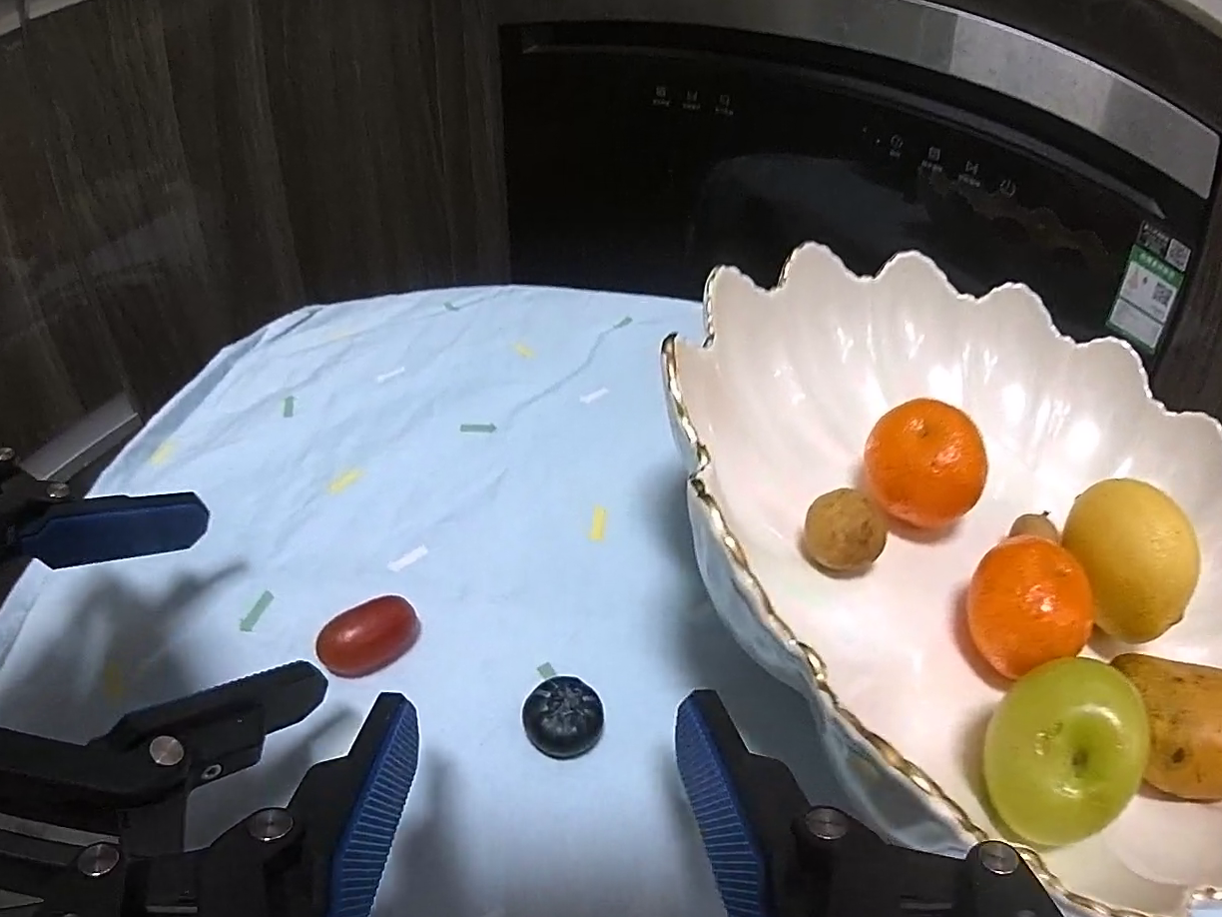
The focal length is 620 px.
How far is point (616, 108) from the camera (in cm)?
41.7
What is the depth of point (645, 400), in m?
0.258
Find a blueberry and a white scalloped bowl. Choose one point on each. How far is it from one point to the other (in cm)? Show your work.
Blueberry: at (561, 709), depth ≈ 15.2 cm
White scalloped bowl: at (777, 398), depth ≈ 20.9 cm
Offset across the image ≈ 12.4 cm
Depth offset = 20.9 − 15.2 = 5.7 cm
Straight-line distance = √(offset across the image² + depth offset²) = √(12.4² + 5.7²) = 13.6 cm
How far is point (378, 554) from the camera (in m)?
0.201
